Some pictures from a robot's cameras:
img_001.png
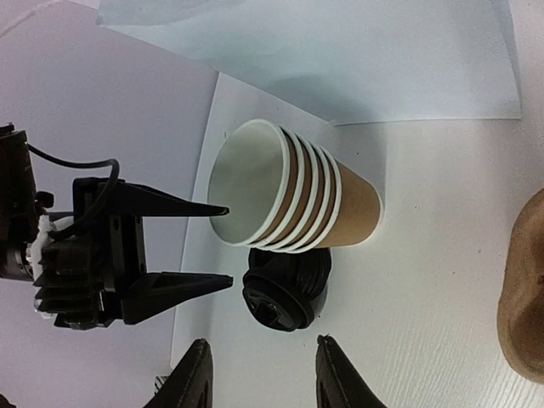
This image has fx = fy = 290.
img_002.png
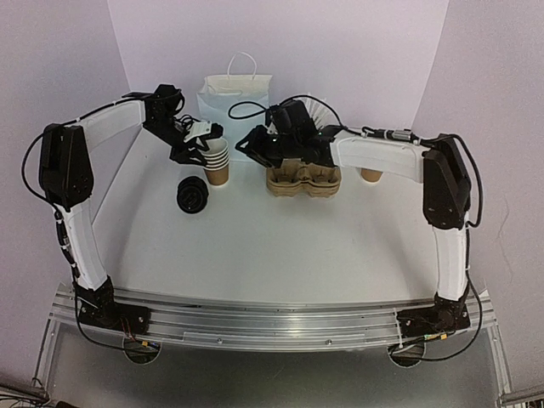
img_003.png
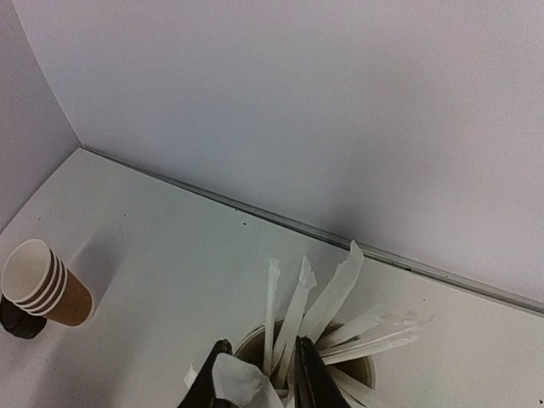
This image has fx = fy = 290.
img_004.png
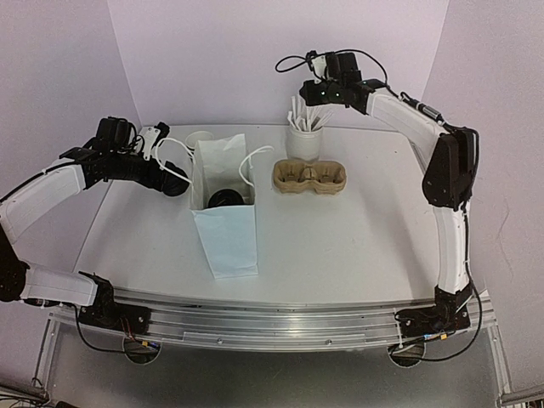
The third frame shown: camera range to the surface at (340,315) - 35 cm.
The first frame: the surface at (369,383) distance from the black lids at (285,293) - 12 cm.
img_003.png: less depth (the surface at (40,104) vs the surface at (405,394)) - The surface at (405,394).
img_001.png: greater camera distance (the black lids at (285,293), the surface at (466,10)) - The black lids at (285,293).
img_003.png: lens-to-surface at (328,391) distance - 6 cm.
